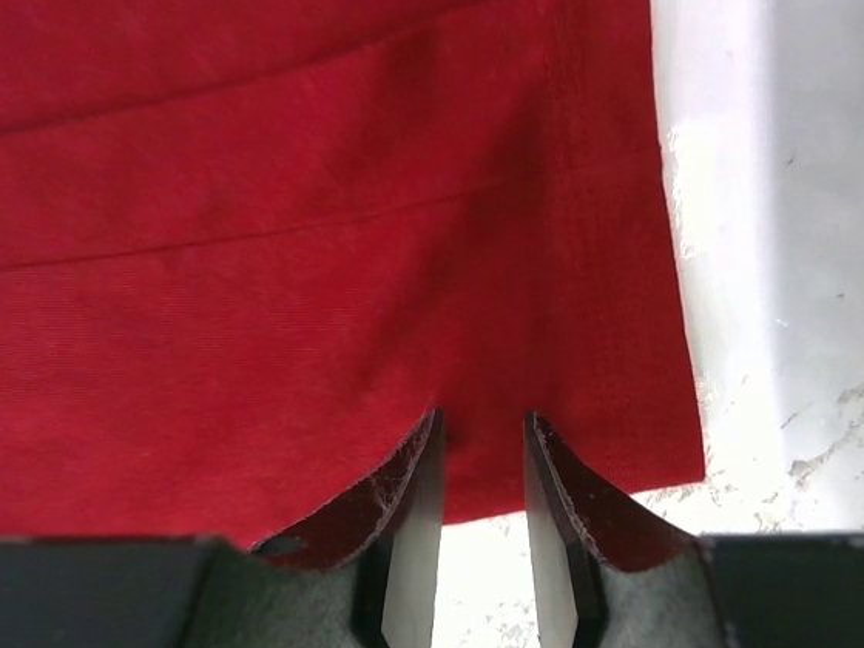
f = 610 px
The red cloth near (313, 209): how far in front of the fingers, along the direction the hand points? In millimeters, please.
Only counting the approach direction, the red cloth near (313, 209) is forward of the fingertip plane by 35 millimeters.
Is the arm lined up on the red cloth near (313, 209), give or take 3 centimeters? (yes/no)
No.
